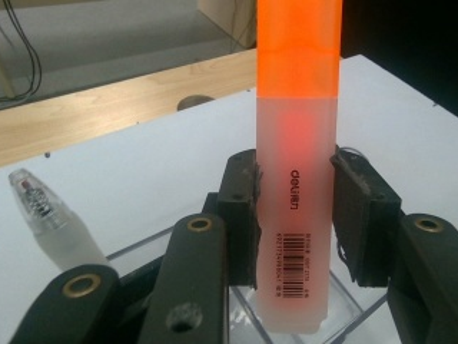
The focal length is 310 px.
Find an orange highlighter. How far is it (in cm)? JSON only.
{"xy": [289, 139], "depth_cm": 9.2}
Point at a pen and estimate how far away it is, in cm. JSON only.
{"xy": [65, 240], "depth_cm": 8.1}
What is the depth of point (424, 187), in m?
0.291
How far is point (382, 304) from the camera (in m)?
0.208
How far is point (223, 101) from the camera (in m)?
0.333
